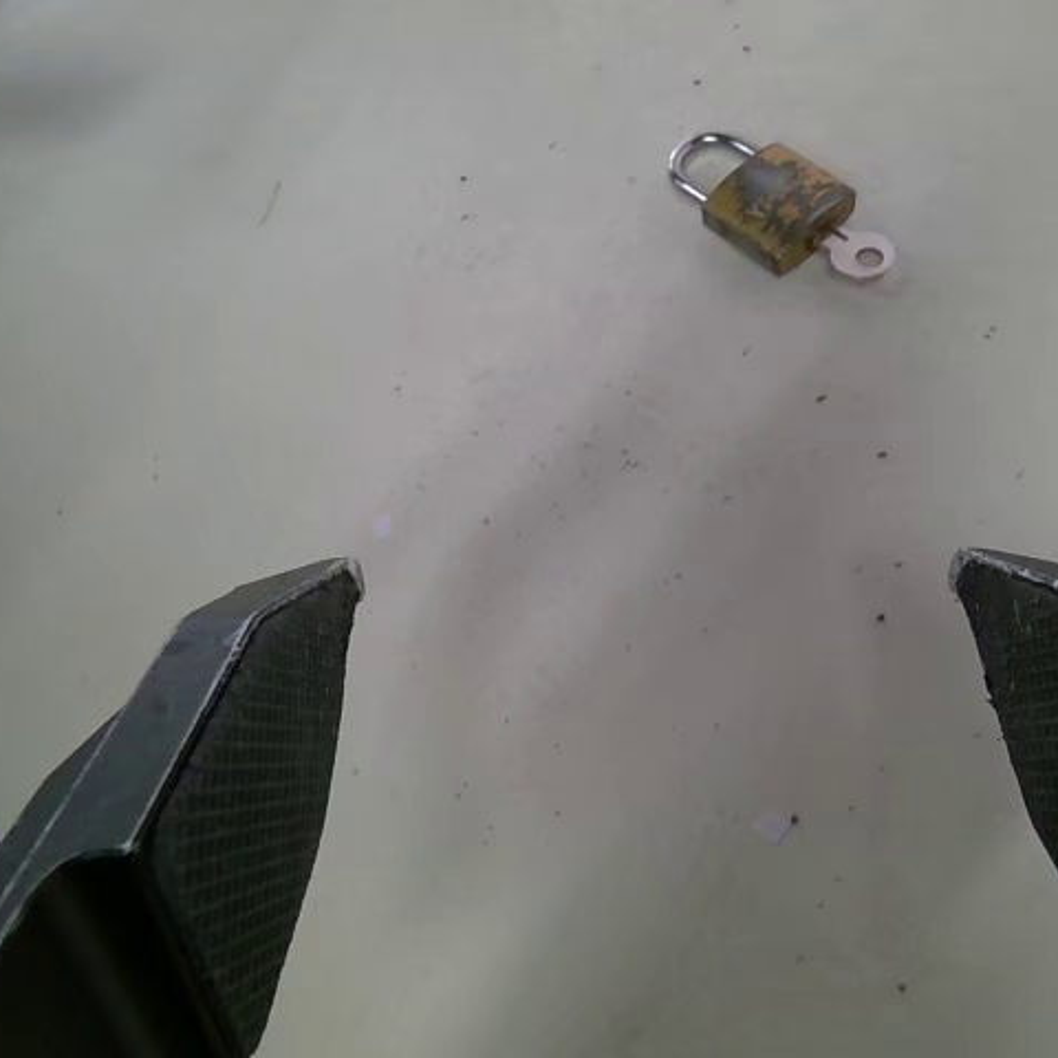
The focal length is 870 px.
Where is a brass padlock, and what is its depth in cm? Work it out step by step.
Location: (781, 208)
Edge pixels: (752, 257), (809, 162)
Size in the image = sqrt((809 - 752)^2 + (257 - 162)^2) = 111 px
True size ≈ 2.1 cm
Distance from the camera = focal length * true size / size in the image = 870 * 2.1 / 111 = 16.5 cm
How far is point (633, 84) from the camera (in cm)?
17.9
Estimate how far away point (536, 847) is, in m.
0.125
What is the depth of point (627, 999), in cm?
11.4
